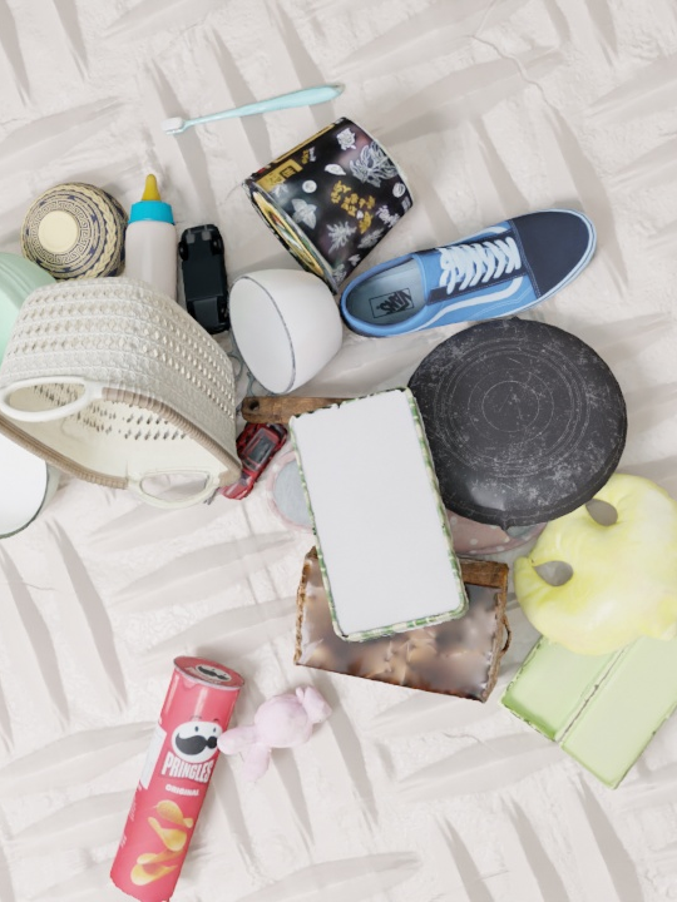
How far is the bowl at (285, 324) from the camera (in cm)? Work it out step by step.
Edge pixels: (285, 269), (285, 394)
True size ≈ 11.5 cm
Size in pixels = 394 - 269 = 125 px
Focal length ≈ 1150 px
Depth = focal length · true size / size in pixels = 1150 · 11.5 / 125 = 105.8 cm
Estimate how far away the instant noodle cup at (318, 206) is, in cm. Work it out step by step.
Edge pixels: (252, 173), (341, 291)
True size ≈ 13.5 cm
Size in pixels = √((341 - 252)² + (291 - 173)²) = 148 px
Depth = focal length · true size / size in pixels = 1150 · 13.5 / 148 = 104.9 cm
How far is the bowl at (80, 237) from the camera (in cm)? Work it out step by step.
Edge pixels: (20, 232), (126, 232)
True size ≈ 10.4 cm
Size in pixels = 126 - 20 = 106 px
Depth = focal length · true size / size in pixels = 1150 · 10.4 / 106 = 112.8 cm
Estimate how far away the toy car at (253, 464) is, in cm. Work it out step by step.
Edge pixels: (275, 423), (224, 497)
True size ≈ 8.6 cm
Size in pixels = √((275 - 224)² + (497 - 423)²) = 90 px
Depth = focal length · true size / size in pixels = 1150 · 8.6 / 90 = 109.9 cm
